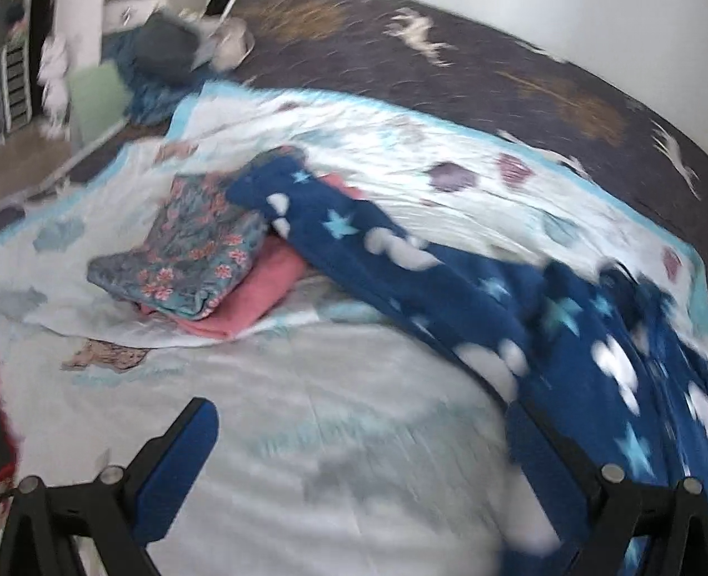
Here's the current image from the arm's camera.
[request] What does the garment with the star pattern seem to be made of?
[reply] It seems to be made of soft, fleecy fabric.
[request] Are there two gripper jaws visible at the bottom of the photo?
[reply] Yes, there are two.
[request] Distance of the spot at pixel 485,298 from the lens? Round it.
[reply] 29 cm
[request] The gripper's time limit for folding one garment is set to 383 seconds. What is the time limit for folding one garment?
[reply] 383 seconds
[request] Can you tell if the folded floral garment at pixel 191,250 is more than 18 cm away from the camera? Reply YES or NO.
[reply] YES
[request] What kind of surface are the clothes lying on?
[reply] They are lying on a pale, patterned blanket or sheet with a light blue edge.
